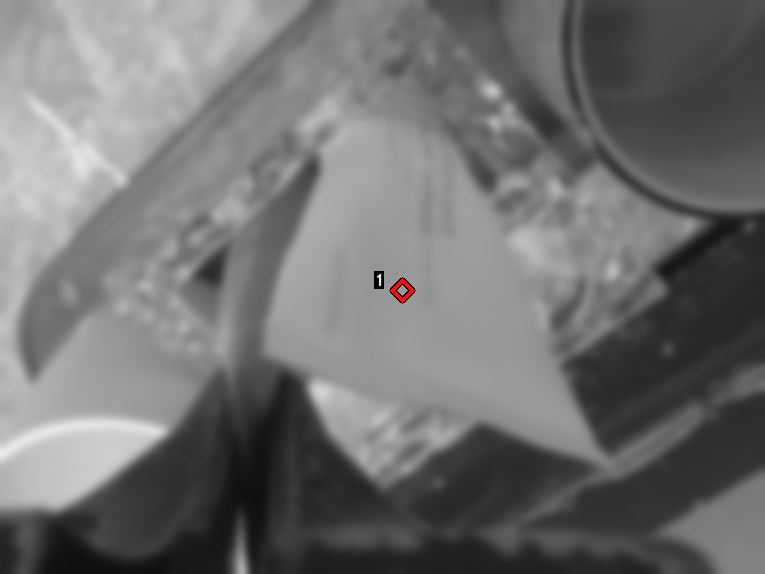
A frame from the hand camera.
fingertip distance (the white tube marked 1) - 47 millimeters
